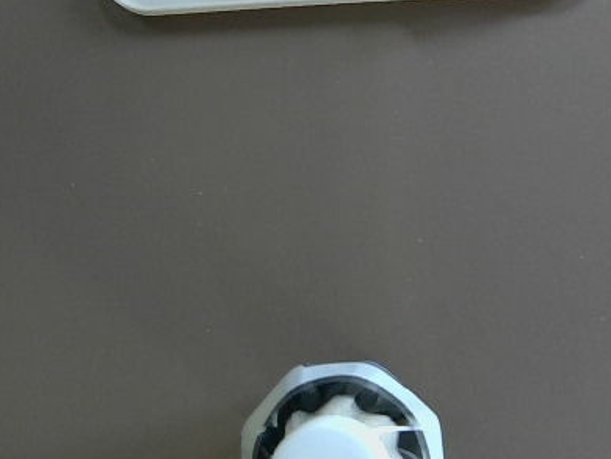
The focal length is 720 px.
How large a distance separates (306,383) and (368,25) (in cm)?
26.6

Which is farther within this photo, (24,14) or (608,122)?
(24,14)

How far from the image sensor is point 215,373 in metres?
0.393

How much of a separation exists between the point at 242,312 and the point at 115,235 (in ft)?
0.287

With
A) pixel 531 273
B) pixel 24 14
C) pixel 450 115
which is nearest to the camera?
pixel 531 273

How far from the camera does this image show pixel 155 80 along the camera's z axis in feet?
1.430

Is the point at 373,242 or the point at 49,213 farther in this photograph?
the point at 49,213

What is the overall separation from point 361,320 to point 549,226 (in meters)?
0.113

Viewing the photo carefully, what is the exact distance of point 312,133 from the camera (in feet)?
1.366

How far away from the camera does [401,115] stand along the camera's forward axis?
0.412 m

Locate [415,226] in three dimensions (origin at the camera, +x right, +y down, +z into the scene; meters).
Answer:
(0.061, -0.002, 0.397)

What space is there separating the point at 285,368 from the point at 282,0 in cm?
21.3

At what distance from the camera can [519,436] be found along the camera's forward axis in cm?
36.7

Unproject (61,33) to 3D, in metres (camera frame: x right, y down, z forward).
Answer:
(-0.151, -0.122, 0.451)

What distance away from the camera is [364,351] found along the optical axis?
38.6 cm

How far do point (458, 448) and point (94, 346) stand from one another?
203 millimetres

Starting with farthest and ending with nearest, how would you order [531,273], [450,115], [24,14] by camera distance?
[24,14]
[450,115]
[531,273]

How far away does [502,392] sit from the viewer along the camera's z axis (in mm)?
373

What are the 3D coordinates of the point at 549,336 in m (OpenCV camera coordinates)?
(0.127, 0.055, 0.376)

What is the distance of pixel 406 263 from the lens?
1.290 feet

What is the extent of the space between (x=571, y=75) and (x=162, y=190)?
24.2 cm

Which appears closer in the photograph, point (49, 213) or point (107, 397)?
point (107, 397)

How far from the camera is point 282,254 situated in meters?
0.403
